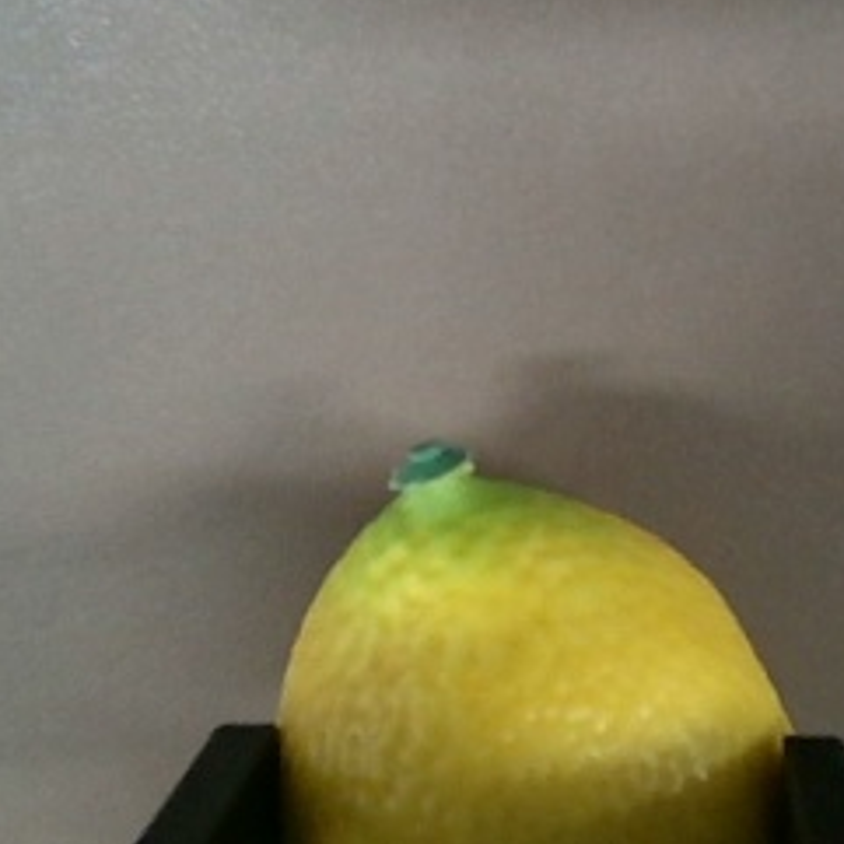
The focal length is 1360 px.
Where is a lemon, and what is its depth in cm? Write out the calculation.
Location: (537, 726)
Endpoints: (289, 800), (773, 793)
Apparent size = √((773 − 289)² + (800 − 793)²) = 484 px
Actual size ≈ 5.2 cm
Depth = focal length × actual size / apparent size = 1360 × 5.2 / 484 = 14.6 cm
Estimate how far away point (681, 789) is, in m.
0.14
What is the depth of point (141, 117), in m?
0.17
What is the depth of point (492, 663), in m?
0.14
